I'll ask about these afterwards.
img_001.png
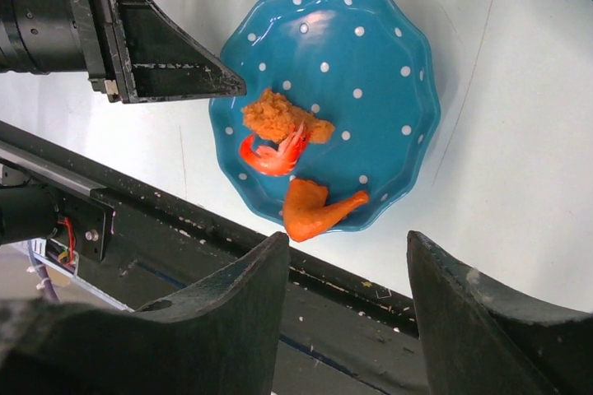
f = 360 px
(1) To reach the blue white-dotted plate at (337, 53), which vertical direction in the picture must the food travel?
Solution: up
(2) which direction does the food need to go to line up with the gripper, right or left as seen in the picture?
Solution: right
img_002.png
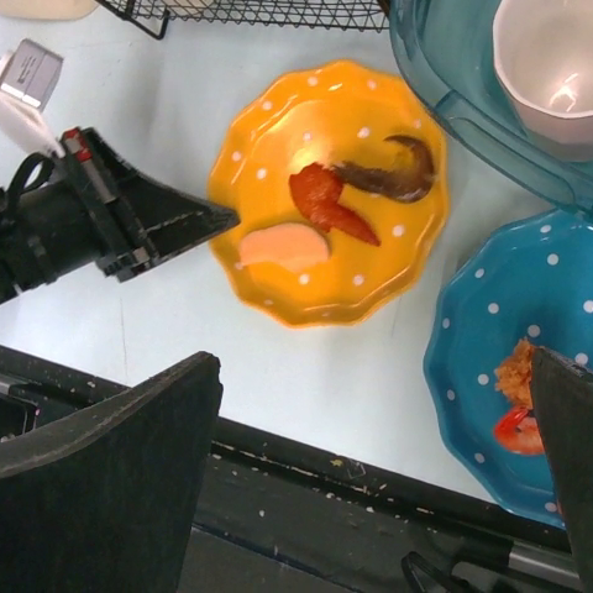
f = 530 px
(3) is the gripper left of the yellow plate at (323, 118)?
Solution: no
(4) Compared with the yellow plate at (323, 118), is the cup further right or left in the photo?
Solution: right
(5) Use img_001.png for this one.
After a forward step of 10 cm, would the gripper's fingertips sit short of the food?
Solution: yes
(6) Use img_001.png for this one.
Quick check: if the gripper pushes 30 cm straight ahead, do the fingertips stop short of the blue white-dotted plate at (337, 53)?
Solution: no
